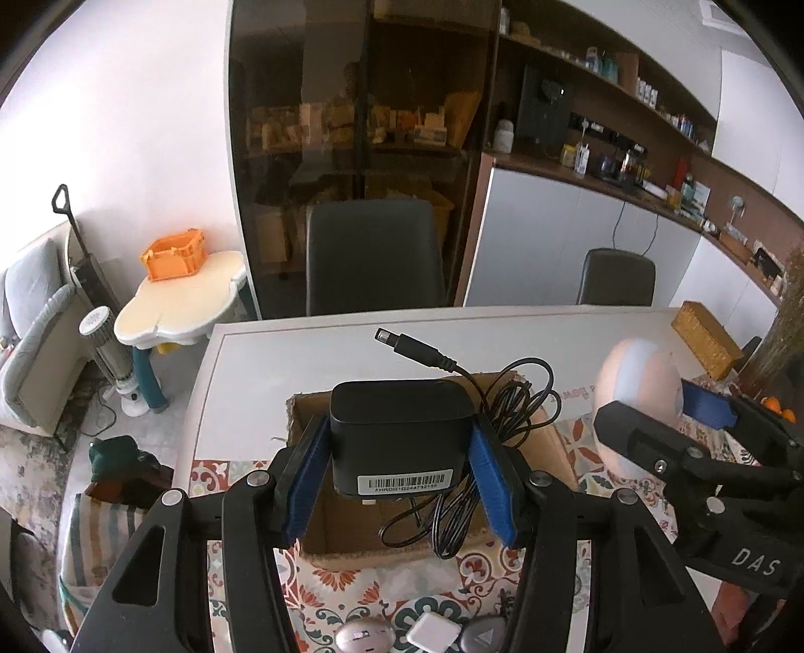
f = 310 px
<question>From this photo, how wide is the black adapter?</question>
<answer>around 0.049m</answer>
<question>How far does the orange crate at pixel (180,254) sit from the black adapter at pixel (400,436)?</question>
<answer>around 1.388m</answer>
